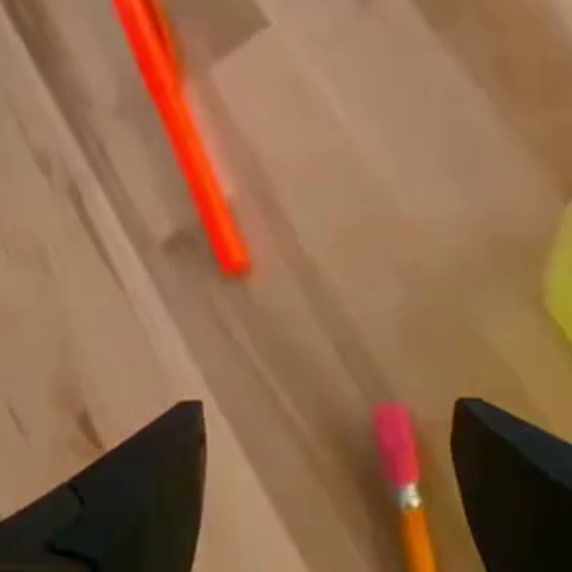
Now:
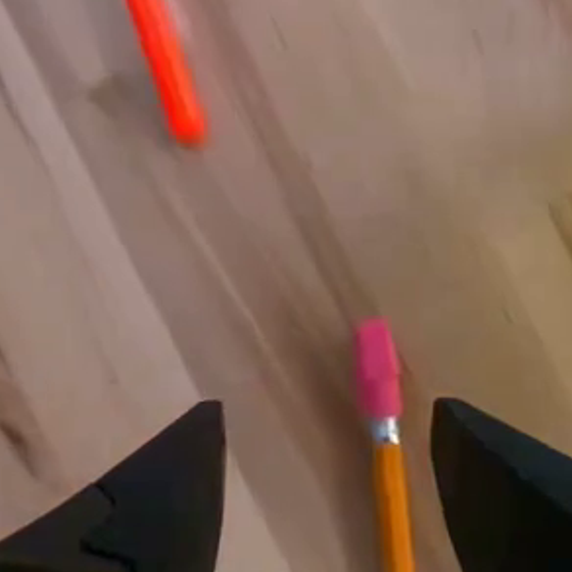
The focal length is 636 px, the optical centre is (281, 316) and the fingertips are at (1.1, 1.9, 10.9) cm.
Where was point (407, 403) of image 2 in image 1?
[424, 470]
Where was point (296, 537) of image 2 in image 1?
out of view
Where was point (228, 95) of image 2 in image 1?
[264, 237]
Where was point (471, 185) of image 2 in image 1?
[464, 286]
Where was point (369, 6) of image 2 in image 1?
[371, 159]
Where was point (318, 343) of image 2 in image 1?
[349, 429]
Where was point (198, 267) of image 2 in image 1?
[250, 371]
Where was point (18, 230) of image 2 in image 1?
[114, 353]
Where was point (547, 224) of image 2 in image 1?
[530, 311]
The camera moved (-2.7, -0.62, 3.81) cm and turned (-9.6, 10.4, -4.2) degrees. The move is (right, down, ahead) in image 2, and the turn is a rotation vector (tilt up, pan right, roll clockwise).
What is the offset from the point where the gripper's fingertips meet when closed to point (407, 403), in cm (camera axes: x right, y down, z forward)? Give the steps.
Same point in image 1: (424, 470)
Lens distortion: small
With the camera's turn undone = (424, 470) rotated by (9.6, -10.4, 4.2) degrees = (297, 364)
Parallax in x = 297 - 407 = -110 px
Pixels from centre = 297 - 281 = 16 px
Depth = (focal length · move right - pixels from centre · move ahead) / parallax = (636 · (-2.7) - 16 · 3.81) / (-110) = (-1717.2 - 60.96) / (-110) = -1778.16 / (-110) = 16.2 cm
Right of the camera = (x - centre x) · depth / focal length = (407 - 281) · 16.2 / 636 = 3.2 cm
Down from the camera = (y - centre y) · depth / focal length = (403 - 316) · 16.2 / 636 = 2.2 cm
From the fingertips = (right, down, depth) - fingertips = (3.2, 2.2, 16.2) - (1.1, 1.9, 10.9) = (2.1, 0.3, 5.3) cm
Between the fingers? no
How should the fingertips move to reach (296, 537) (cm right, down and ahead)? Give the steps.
Same point in image 1: out of view, so can't triangulate
Depth ≈ 17.0 cm
Right of the camera = (x - centre x) · depth / focal length = (296 - 281) · 17.0 / 636 = 0.4 cm
Down from the camera = (y - centre y) · depth / focal length = (537 - 316) · 17.0 / 636 = 5.9 cm
From the fingertips = (right, down, depth) - fingertips = (0.4, 5.9, 17.0) - (1.1, 1.9, 10.9) = (-0.7, 4.0, 6.1) cm
Between the fingers? no
